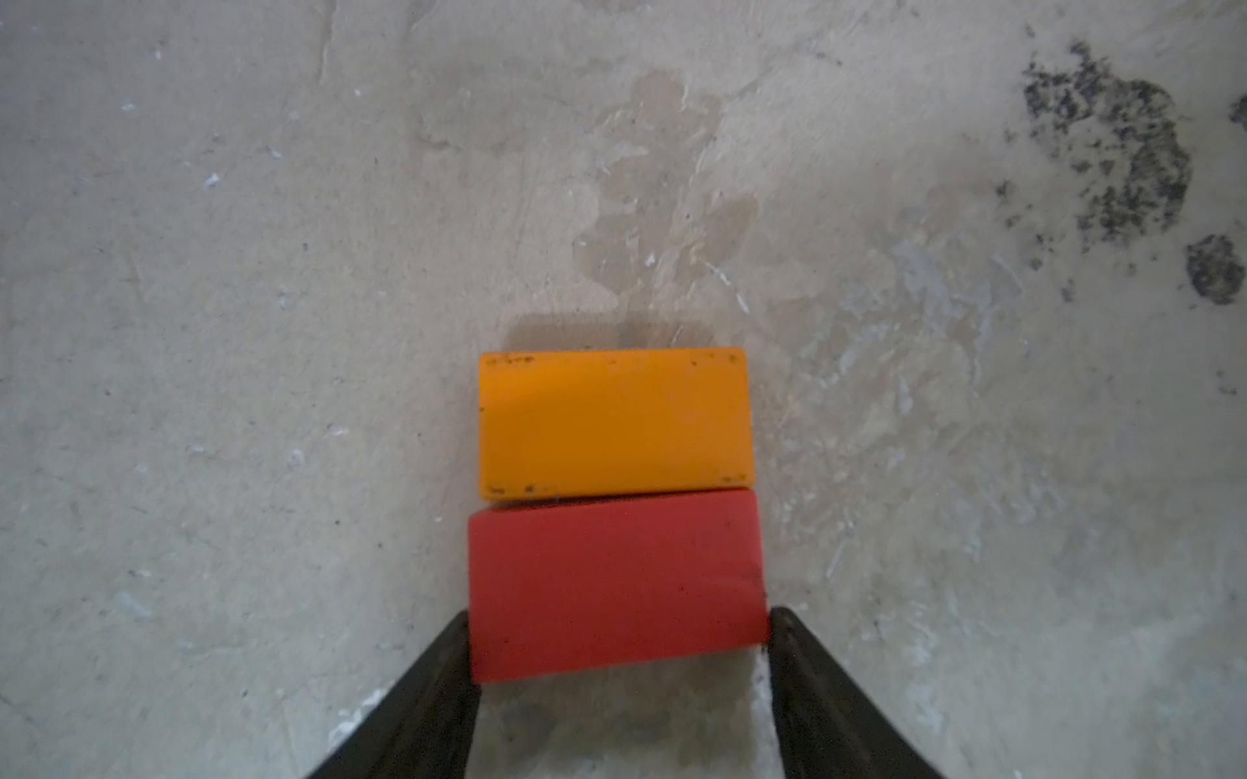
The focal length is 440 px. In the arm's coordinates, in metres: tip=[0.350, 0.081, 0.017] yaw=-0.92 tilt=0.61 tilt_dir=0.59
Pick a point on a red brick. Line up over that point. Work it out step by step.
Red brick: at (614, 580)
Spot straight below the gripper: (617, 637)
Offset right in the picture ~ -0.001 m
Offset up in the picture ~ 0.013 m
Picture right, in the arm's axes = (cos(yaw), sin(yaw)) = (cos(-0.92), sin(-0.92)) = (0.606, -0.796)
Picture up, in the arm's axes = (-sin(yaw), cos(yaw)) = (0.796, 0.606)
Move = offset right * picture right + offset up * picture up = -0.001 * (0.606, -0.796) + 0.013 * (0.796, 0.606) = (0.010, 0.009) m
Target = tip + move = (0.350, 0.081) + (0.010, 0.009) = (0.360, 0.090) m
Length of the move = sqrt(0.010**2 + 0.009**2) = 0.013 m
Already lined up (within 0.02 m)? 0.013 < 0.02, so yes
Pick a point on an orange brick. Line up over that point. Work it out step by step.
Orange brick: at (614, 420)
Spot straight below the gripper: (617, 637)
Offset right in the picture ~ -0.001 m
Offset up in the picture ~ 0.043 m
Picture right, in the arm's axes = (cos(yaw), sin(yaw)) = (cos(-0.92), sin(-0.92)) = (0.606, -0.796)
Picture up, in the arm's axes = (-sin(yaw), cos(yaw)) = (0.796, 0.606)
Move = offset right * picture right + offset up * picture up = -0.001 * (0.606, -0.796) + 0.043 * (0.796, 0.606) = (0.034, 0.027) m
Target = tip + move = (0.350, 0.081) + (0.034, 0.027) = (0.384, 0.108) m
Length of the move = sqrt(0.034**2 + 0.027**2) = 0.043 m
Already lined up (within 0.02 m)? 0.043 >= 0.02, so no
